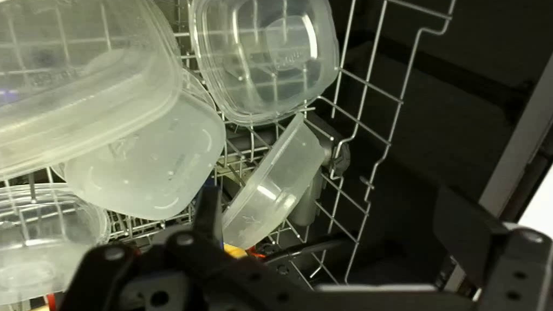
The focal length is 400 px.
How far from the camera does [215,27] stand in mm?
368

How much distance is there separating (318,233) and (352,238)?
100mm

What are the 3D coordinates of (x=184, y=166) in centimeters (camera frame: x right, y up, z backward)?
(-9.4, -1.1, -40.4)

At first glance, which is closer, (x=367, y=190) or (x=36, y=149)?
(x=36, y=149)

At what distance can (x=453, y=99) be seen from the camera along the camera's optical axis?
15.47 inches

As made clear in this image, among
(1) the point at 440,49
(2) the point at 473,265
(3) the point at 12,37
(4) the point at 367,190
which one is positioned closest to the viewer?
(2) the point at 473,265

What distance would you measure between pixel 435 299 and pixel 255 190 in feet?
1.035

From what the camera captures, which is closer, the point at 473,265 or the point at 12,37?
the point at 473,265

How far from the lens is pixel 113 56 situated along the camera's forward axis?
30.9cm

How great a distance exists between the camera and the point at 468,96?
0.377m

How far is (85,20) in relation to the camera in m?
0.307

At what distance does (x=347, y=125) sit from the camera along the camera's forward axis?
1.785ft

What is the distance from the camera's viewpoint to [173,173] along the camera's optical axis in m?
0.402

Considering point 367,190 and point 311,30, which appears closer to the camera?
point 311,30

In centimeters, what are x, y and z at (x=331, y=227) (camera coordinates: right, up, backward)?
(8.7, -11.5, -63.6)

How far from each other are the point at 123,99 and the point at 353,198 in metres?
0.358

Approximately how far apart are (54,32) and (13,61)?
3.7 cm

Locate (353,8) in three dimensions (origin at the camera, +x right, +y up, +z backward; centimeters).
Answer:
(8.9, 16.9, -46.8)

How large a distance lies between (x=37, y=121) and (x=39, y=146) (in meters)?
0.028

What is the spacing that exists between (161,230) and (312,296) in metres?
0.487

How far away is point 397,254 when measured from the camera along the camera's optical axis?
515 mm

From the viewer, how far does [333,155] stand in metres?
0.547

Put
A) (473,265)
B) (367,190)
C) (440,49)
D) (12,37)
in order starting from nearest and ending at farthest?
(473,265)
(12,37)
(440,49)
(367,190)
